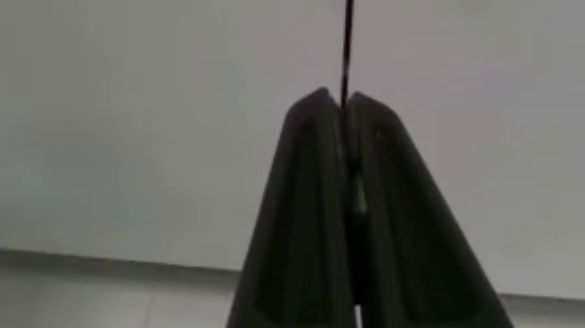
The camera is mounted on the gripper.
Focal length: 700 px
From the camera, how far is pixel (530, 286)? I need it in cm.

63.2

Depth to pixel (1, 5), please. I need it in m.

0.423

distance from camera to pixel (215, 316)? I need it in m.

0.786

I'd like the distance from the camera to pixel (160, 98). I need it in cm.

47.7

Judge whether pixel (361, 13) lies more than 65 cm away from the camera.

no

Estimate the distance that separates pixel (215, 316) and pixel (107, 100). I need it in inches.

14.6

